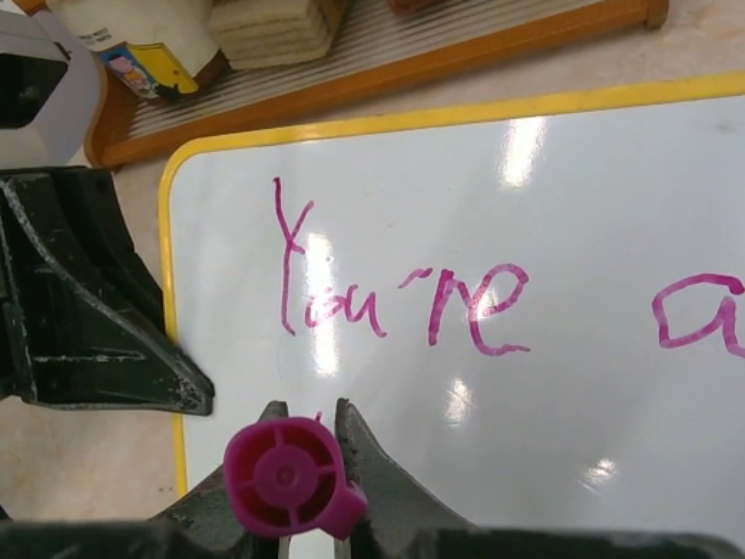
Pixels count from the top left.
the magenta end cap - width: 1.6 cm.
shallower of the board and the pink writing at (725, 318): The pink writing.
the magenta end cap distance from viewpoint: 7.7 cm.
